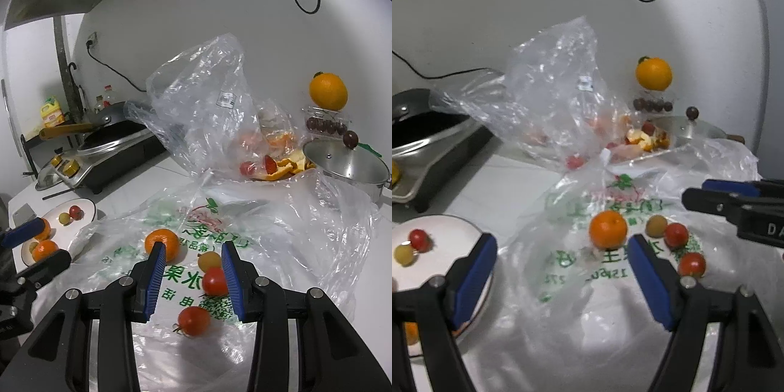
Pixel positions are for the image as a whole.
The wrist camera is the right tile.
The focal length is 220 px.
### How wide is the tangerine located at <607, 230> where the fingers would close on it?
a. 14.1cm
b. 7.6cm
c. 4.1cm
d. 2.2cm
c

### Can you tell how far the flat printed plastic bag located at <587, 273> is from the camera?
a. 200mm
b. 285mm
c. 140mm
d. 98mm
a

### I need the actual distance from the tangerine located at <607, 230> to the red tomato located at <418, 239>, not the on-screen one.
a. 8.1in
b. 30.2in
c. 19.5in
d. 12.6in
a

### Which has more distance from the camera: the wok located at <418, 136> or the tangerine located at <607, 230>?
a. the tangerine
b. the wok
b

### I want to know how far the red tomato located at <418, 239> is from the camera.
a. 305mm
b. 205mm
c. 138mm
b

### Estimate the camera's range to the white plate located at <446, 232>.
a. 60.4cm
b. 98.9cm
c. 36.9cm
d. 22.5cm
d

